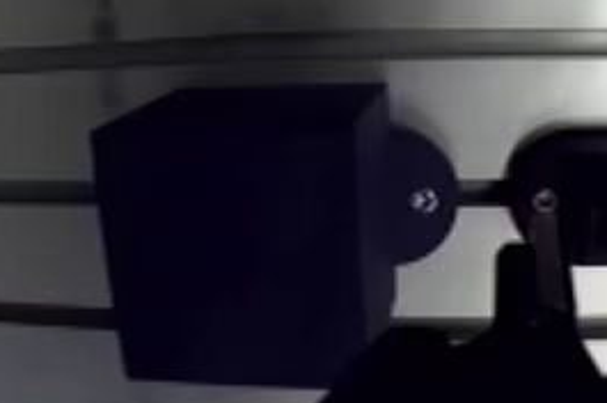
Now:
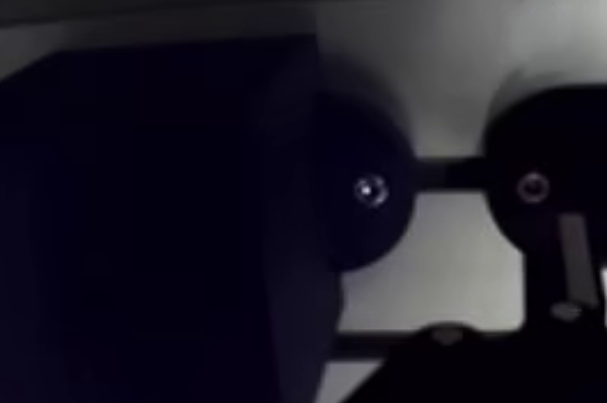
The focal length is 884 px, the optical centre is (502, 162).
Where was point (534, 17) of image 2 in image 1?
[548, 76]
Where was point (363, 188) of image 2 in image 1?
[418, 199]
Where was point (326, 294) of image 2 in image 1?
[386, 281]
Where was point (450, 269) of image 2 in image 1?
[480, 265]
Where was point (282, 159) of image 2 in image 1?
[370, 165]
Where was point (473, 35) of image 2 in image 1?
[502, 89]
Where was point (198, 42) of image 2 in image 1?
[297, 86]
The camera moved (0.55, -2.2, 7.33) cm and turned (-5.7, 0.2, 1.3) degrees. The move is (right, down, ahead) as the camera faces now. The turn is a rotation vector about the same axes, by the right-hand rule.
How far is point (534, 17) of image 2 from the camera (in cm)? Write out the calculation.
In image 1: (548, 76)
Lens distortion: small
With the camera's turn undone = (548, 76) rotated by (5.7, -0.2, -1.3) degrees = (543, -15)
Shift in y = -15 - 17 = -32 px
Pixels from centre = -15 - 162 = -177 px
Depth = (focal length * move down - pixels from centre * move ahead) / shift = (884 * (-2.2) - (-177) * 7.33) / (-32) = (-1944.8 - (-1297.41)) / (-32) = -647.39 / (-32) = 20.2 cm
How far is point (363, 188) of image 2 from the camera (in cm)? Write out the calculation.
In image 1: (418, 199)
Lens distortion: small
With the camera's turn undone = (418, 199) rotated by (5.7, -0.2, -1.3) degrees = (415, 113)
Shift in y = 113 - 188 = -75 px
Pixels from centre = 113 - 162 = -49 px
Depth = (focal length * move down - pixels from centre * move ahead) / shift = (884 * (-2.2) - (-49) * 7.33) / (-75) = (-1944.8 - (-359.17)) / (-75) = -1585.63 / (-75) = 21.1 cm
